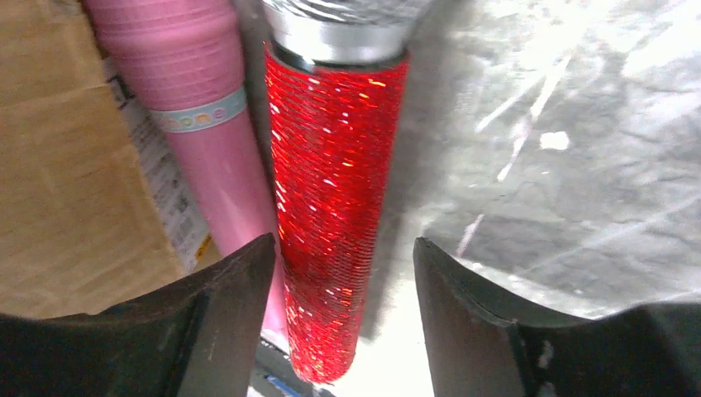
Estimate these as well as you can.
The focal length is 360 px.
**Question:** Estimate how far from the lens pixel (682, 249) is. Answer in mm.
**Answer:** 105 millimeters

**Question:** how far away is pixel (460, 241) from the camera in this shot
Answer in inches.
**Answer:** 5.7 inches

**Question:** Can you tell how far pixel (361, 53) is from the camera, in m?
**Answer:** 0.087 meters

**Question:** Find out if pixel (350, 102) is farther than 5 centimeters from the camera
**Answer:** yes

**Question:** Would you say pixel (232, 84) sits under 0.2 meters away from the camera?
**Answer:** yes

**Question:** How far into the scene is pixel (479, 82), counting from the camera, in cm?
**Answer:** 10.8 centimeters

